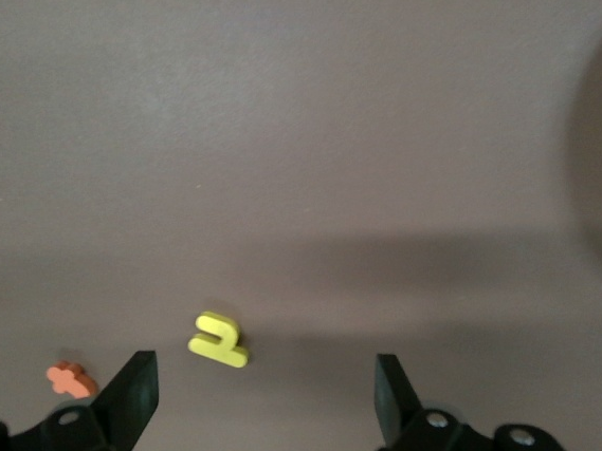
Where along the depth axis is the spot at (36, 252), counting from the camera in centimeters?
Answer:
23.8
How far does the spot at (565, 242) lie from the point of view of this shot in centimeters?
Answer:
22.2
what is distance of the spot at (89, 74) to the camera
(in centimeters)
Answer:
22.2
What's the depth of the spot at (535, 318) in this frame in centimeters?
Answer:
23.0
